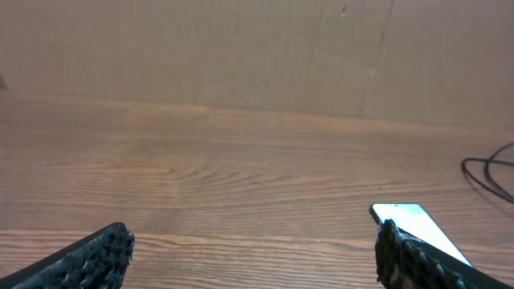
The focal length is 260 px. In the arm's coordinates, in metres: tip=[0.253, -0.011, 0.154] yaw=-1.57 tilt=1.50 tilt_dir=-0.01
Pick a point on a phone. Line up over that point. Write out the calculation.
Phone: pixel (411, 217)
Going straight down, the gripper lands: below the picture
Offset right in the picture ≈ 0.225 m
Offset up in the picture ≈ 0.183 m
Picture right, in the arm's axes = (cos(yaw), sin(yaw)) = (cos(-1.57), sin(-1.57)) = (0.001, -1.000)
Picture up, in the arm's axes = (-sin(yaw), cos(yaw)) = (1.000, 0.001)
Move = offset right × picture right + offset up × picture up = 0.225 × (0.001, -1.000) + 0.183 × (1.000, 0.001) = (0.183, -0.225) m
Goal = tip + move = (0.253, -0.011) + (0.183, -0.225) = (0.436, -0.236) m
Length of the move = √(0.183² + (-0.225)²) = 0.290 m
Lined up before moving (within 0.02 m)? 0.290 ≥ 0.02, so no
